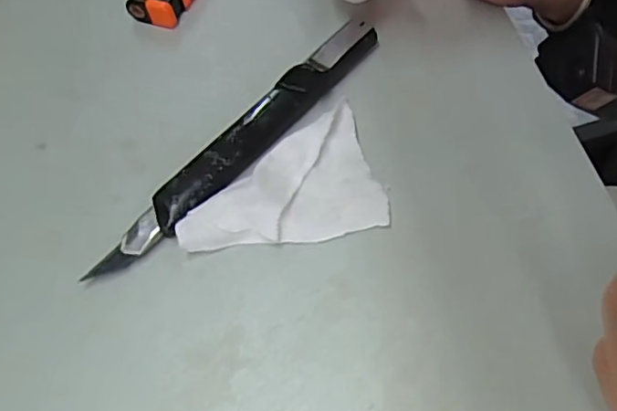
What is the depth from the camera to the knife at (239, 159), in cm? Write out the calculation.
Edges: (85, 283), (367, 24)
True size across the line of sight ≈ 14.9 cm
Apparent size = √((367 - 85)² + (283 - 24)²) = 383 px
Focal length ≈ 560 px
Distance = focal length · true size / apparent size = 560 · 14.9 / 383 = 21.8 cm
